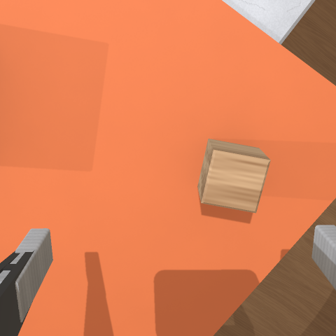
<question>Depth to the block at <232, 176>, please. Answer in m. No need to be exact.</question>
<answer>About 0.19 metres</answer>
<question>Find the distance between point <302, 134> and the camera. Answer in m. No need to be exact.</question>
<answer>About 0.22 metres</answer>
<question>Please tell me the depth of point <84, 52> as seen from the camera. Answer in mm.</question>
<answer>About 203 millimetres</answer>
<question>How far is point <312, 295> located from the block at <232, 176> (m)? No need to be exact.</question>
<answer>About 1.16 metres</answer>
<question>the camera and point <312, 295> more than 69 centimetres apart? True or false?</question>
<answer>True</answer>
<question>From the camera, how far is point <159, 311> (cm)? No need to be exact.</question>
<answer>About 25 centimetres</answer>
